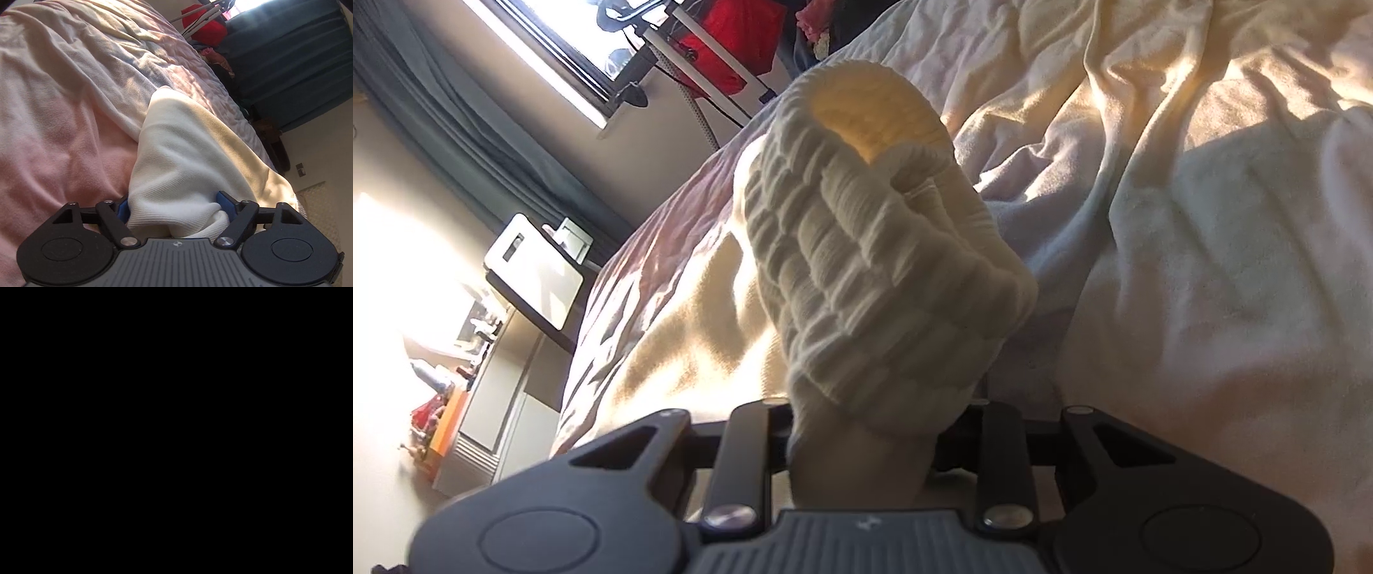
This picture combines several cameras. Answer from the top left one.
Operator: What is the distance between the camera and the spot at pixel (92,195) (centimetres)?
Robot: About 12.5 centimetres.
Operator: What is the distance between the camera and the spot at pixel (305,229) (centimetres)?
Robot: About 5.6 centimetres.
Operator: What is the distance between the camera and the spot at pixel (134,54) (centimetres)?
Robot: About 26.2 centimetres.
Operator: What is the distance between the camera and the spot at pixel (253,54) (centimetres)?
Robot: About 129.4 centimetres.
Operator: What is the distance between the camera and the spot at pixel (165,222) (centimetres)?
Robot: About 9.2 centimetres.
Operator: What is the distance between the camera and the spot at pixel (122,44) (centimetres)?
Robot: About 23.9 centimetres.
